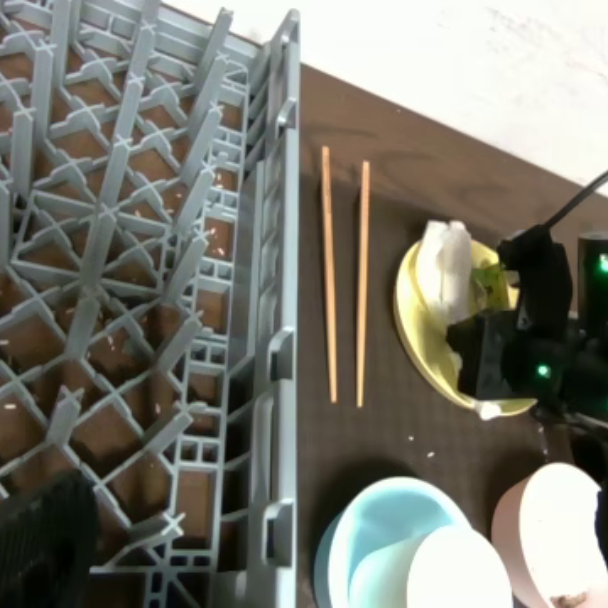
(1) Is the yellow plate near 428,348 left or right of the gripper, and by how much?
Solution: Right 7.7 centimetres
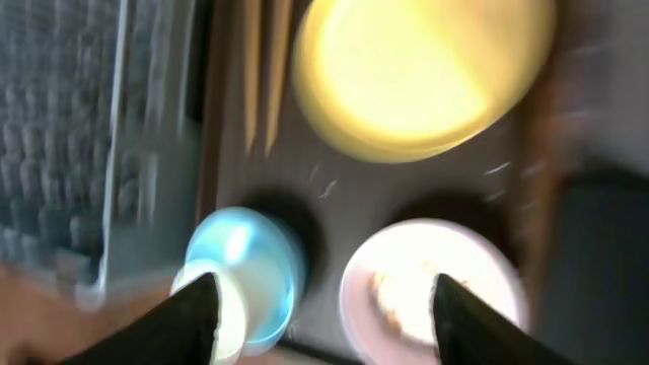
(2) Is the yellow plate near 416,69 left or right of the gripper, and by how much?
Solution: Right 7.6 centimetres
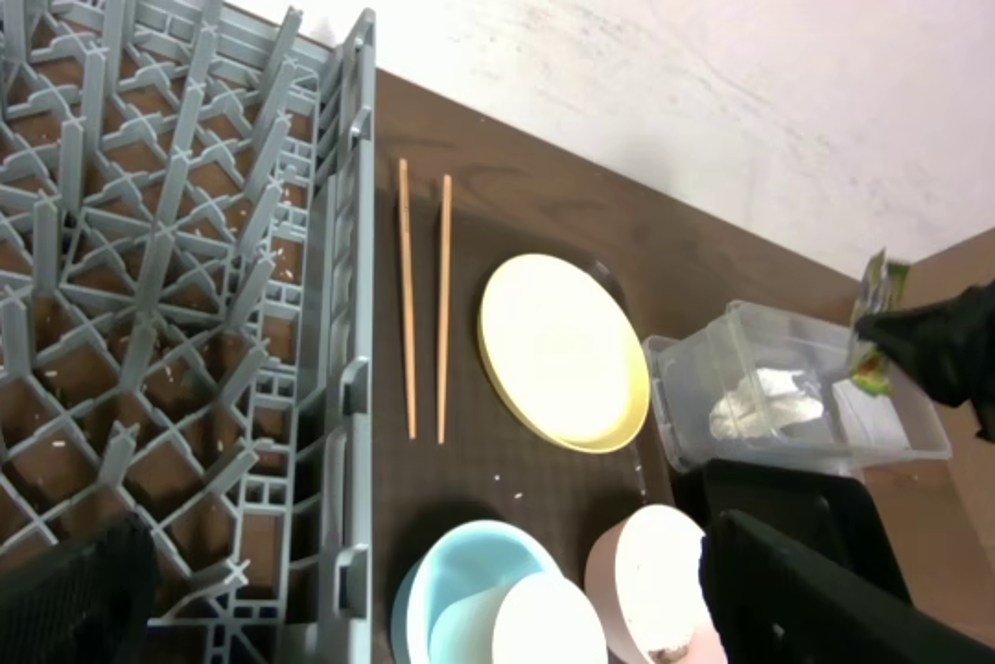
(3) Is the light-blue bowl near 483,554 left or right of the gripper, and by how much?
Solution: Right 4.0 centimetres
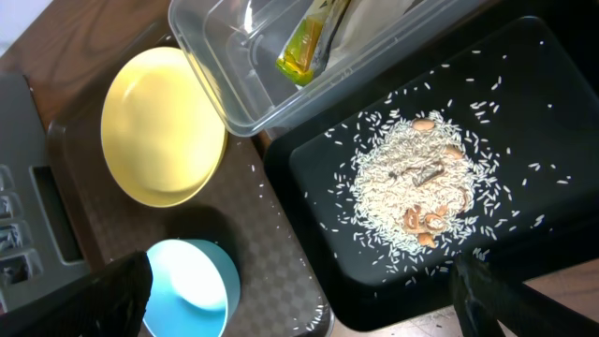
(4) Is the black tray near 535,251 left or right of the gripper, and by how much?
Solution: Right 18.7 centimetres
